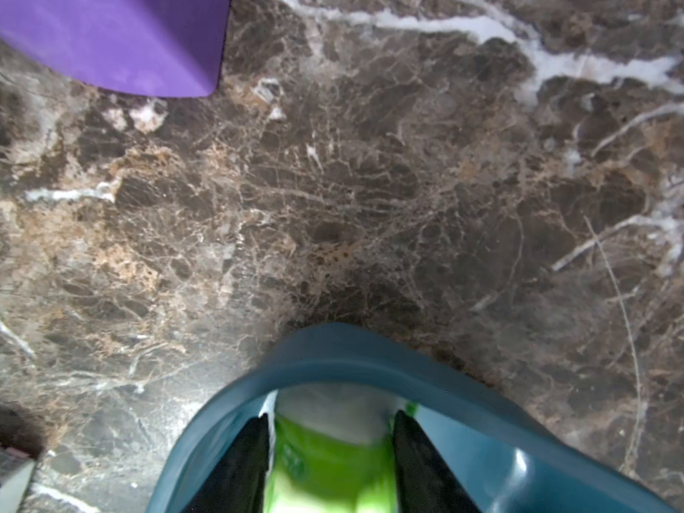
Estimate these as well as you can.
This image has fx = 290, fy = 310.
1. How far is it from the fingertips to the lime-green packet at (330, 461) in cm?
roughly 1.7 centimetres
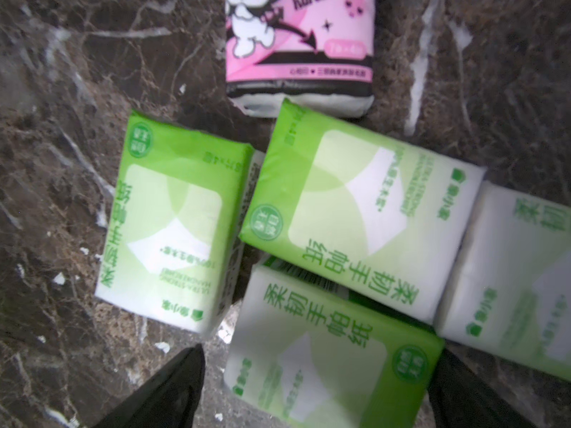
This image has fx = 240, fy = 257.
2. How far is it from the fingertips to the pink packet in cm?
roughly 10.3 centimetres
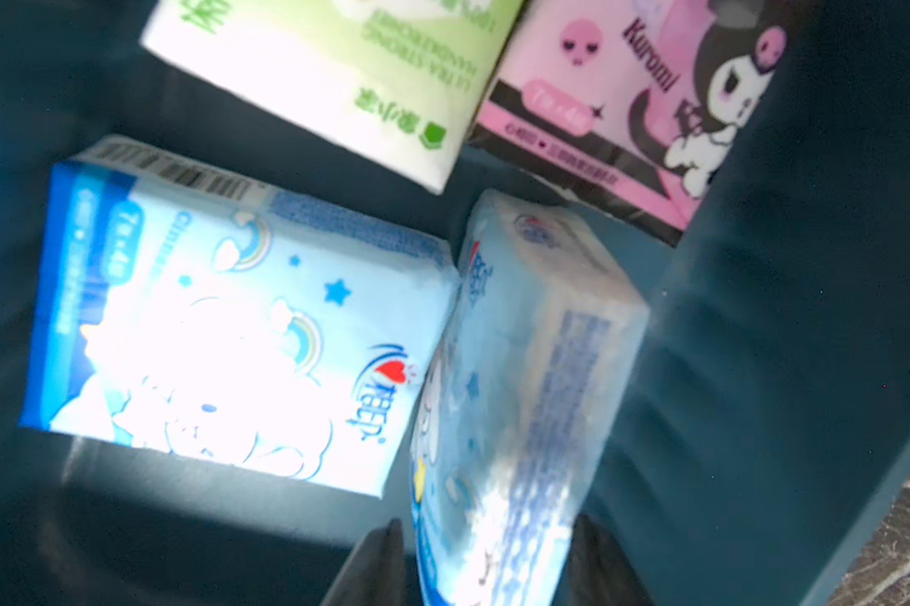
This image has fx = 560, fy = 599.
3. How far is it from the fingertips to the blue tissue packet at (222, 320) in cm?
roughly 6.0 centimetres
